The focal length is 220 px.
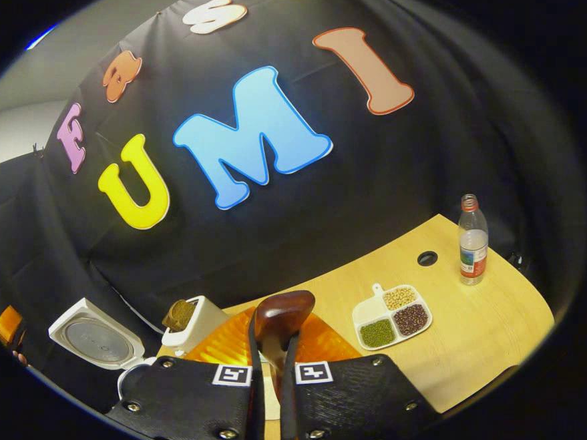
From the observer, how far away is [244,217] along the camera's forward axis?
54.7 cm

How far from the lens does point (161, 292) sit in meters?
0.646

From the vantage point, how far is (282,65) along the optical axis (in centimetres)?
37.7

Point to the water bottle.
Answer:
(472,242)

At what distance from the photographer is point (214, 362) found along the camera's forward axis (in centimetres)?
7.1

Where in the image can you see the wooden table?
(482, 345)

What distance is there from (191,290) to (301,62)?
849mm

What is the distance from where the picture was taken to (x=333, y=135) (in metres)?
0.443

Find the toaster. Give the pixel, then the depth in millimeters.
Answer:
(192,322), 446 millimeters

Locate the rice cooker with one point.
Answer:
(98, 342)

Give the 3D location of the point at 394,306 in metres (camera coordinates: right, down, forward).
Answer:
(0.216, 0.202, 0.381)

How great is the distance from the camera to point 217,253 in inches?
23.62

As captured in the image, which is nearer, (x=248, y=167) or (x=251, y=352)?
(x=251, y=352)

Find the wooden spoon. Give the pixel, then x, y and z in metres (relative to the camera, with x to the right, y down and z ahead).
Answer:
[278, 318], at (-0.006, 0.052, 0.091)

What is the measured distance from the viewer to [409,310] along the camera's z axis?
1.143 feet

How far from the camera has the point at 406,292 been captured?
39.3cm

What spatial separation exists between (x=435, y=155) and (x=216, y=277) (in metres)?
0.758

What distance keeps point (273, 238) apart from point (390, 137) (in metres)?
0.414

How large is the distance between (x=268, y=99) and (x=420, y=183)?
43.6 centimetres

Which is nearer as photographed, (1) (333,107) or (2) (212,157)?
(1) (333,107)

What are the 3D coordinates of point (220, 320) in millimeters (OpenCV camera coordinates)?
(-207, 338, 541)

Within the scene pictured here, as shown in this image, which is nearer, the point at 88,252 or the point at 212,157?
the point at 212,157
